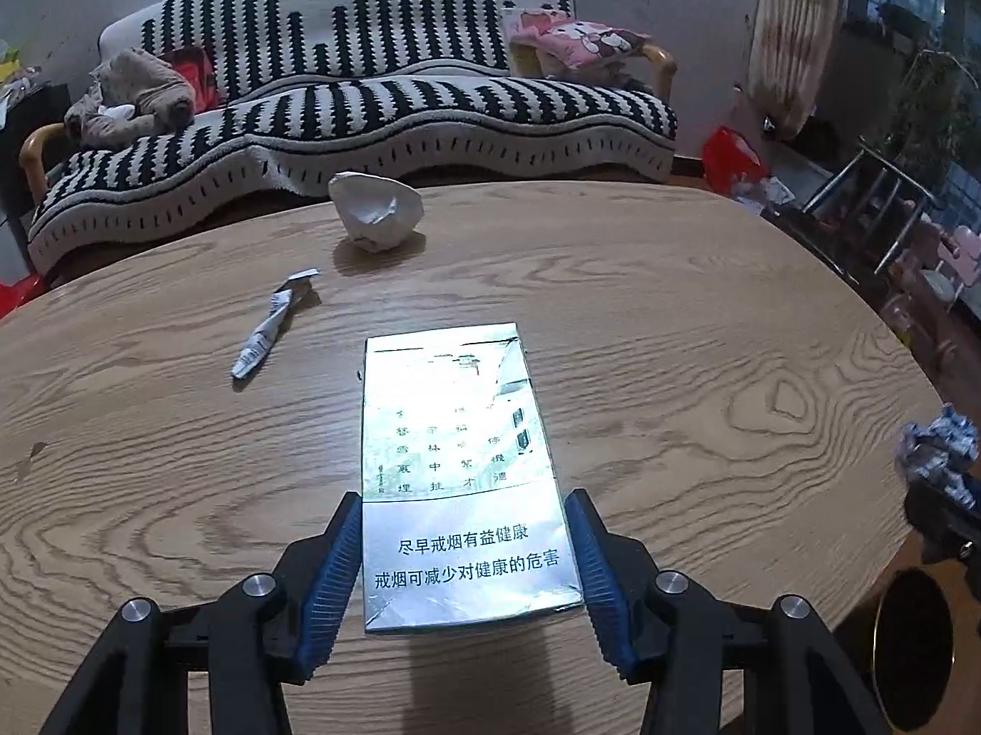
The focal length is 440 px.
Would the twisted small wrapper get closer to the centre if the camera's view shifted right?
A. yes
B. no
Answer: B. no
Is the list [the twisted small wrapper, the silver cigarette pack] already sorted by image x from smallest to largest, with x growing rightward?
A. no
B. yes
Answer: B. yes
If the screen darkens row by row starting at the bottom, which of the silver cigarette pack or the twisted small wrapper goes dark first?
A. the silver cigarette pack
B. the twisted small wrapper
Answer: A. the silver cigarette pack
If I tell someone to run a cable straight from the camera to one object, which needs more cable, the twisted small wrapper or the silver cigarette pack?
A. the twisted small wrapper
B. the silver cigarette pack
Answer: A. the twisted small wrapper
